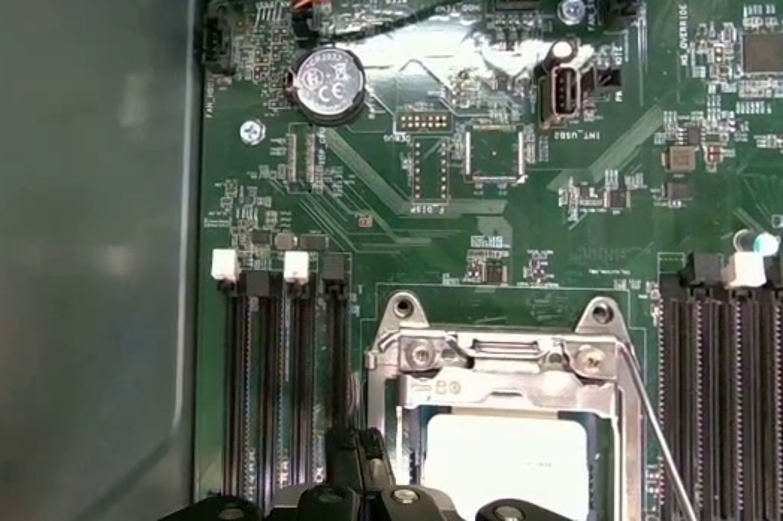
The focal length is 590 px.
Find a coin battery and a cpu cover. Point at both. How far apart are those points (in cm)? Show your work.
Coin battery: pixel (326, 84), depth ≈ 17.6 cm
Cpu cover: pixel (492, 360), depth ≈ 16.5 cm
Difference across the image ≈ 9.2 cm
Depth difference = 17.6 - 16.5 = 1.1 cm
Distance = sqrt(difference across the image^2 + depth difference^2) = sqrt(9.2^2 + 1.1^2) = 9.3 cm
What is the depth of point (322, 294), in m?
0.173
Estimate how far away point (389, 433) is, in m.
0.168
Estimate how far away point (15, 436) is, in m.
0.100
